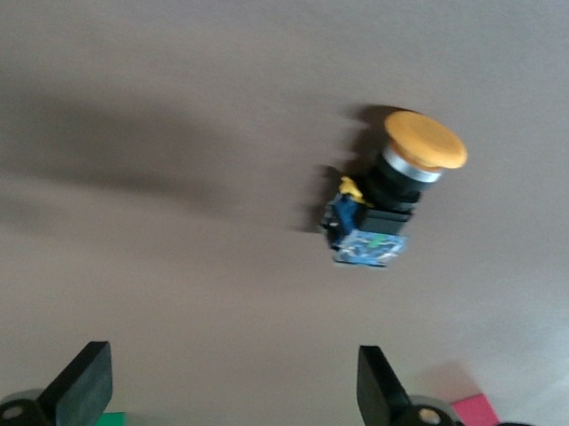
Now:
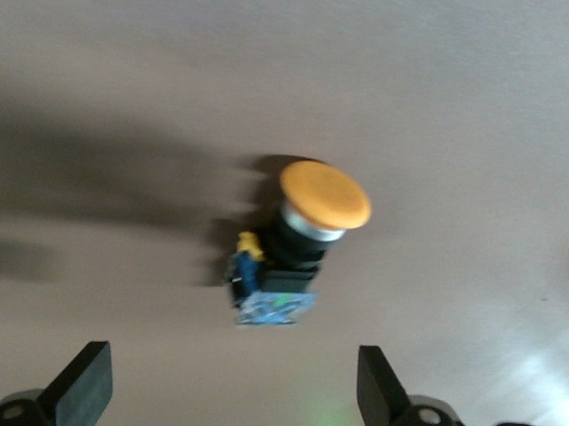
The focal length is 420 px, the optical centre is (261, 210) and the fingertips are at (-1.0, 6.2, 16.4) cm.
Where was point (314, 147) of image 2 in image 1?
[413, 99]
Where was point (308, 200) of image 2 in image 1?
[411, 141]
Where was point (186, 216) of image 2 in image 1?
[294, 161]
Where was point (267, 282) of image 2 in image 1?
[365, 221]
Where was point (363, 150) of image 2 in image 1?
[459, 103]
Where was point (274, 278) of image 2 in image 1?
[372, 218]
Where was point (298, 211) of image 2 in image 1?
[401, 152]
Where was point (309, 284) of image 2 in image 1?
[404, 227]
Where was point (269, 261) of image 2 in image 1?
[368, 203]
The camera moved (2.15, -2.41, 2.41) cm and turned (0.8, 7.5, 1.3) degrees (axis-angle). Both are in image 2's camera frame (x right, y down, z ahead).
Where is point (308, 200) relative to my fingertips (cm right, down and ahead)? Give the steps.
In image 1: (411, 141)
Lens distortion: small
Without the rotation = (411, 141) rotated by (-0.8, -7.5, -1.3) degrees = (350, 147)
Shift in y = 147 − 200 = -53 px
Pixels from centre = 147 − 210 = -63 px
Depth = (focal length × move down − pixels from centre × move ahead) / shift = (420 × (-2.41) − (-63) × 2.41) / (-53) = (-1012.2 − (-151.83)) / (-53) = -860.37 / (-53) = 16.2 cm
Right of the camera = (x − centre x) × depth / focal length = (308 − 261) × 16.2 / 420 = 1.8 cm
Down from the camera = (y − centre y) × depth / focal length = (200 − 210) × 16.2 / 420 = -0.4 cm
From the fingertips = (right, down, depth) − fingertips = (1.8, -0.4, 16.2) − (-1.0, 6.2, 16.4) = (2.8, -6.6, -0.2) cm
Is that point where the fingertips would close? no
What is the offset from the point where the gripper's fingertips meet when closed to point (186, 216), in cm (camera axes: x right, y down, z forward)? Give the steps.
In image 1: (294, 161)
Lens distortion: small
Without the rotation = (294, 161) rotated by (-0.8, -7.5, -1.3) degrees = (238, 167)
Shift in x = 238 − 186 = 52 px
Pixels from centre = 238 − 261 = -23 px
Depth = (focal length × move right − pixels from centre × move ahead) / shift = (420 × 2.15 − (-23) × 2.41) / 52 = (903 − (-55.43)) / 52 = 958.43 / 52 = 18.4 cm
Right of the camera = (x − centre x) × depth / focal length = (186 − 261) × 18.4 / 420 = -3.3 cm
Down from the camera = (y − centre y) × depth / focal length = (216 − 210) × 18.4 / 420 = 0.3 cm
From the fingertips = (right, down, depth) − fingertips = (-3.3, 0.3, 18.4) − (-1.0, 6.2, 16.4) = (-2.3, -5.9, 2.0) cm
Is that point where the fingertips would close? no
